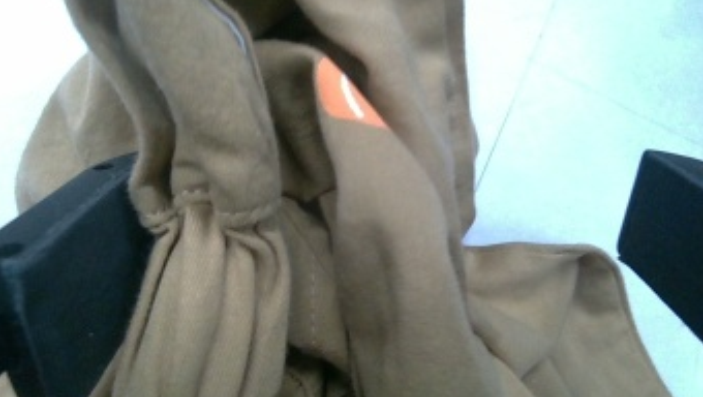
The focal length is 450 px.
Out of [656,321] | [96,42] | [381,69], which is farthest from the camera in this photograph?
[656,321]

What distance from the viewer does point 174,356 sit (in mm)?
64

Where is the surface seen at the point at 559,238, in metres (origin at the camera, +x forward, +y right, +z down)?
(0.160, 0.076, 0.015)

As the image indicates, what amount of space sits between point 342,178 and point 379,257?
0.051ft

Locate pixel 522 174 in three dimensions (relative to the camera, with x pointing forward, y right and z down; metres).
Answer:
(0.170, 0.065, -0.009)

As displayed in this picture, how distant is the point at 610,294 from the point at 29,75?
0.704 ft

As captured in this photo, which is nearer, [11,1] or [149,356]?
[149,356]

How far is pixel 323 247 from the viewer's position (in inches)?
4.06

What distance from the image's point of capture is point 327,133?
8.4 centimetres

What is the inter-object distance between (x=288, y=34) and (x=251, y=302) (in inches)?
2.44

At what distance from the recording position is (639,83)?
0.198 m

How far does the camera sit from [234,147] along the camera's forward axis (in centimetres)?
6.5

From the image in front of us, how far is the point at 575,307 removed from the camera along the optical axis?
14.5cm

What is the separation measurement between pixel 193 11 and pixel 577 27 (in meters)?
0.201

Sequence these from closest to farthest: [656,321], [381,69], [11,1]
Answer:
[381,69], [656,321], [11,1]

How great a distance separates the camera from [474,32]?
0.198 meters

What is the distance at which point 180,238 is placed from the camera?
70 millimetres

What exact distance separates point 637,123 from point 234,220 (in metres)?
0.188

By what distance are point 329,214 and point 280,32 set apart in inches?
1.66

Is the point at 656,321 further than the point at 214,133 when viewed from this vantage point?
Yes

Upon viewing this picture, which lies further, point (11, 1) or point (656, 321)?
point (11, 1)

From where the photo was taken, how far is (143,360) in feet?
0.205

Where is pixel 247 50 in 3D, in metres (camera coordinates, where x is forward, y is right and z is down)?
(0.062, -0.014, -0.020)
